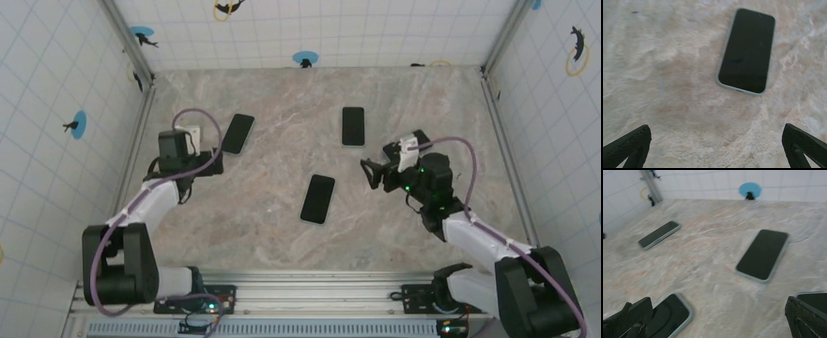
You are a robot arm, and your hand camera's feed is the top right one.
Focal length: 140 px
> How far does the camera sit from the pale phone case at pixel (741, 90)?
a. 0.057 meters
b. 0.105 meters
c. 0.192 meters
c
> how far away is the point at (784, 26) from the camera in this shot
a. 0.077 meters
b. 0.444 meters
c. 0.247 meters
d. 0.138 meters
c
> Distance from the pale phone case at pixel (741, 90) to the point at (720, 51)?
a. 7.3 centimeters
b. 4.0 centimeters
a
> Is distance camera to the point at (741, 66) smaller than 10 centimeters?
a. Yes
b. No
b
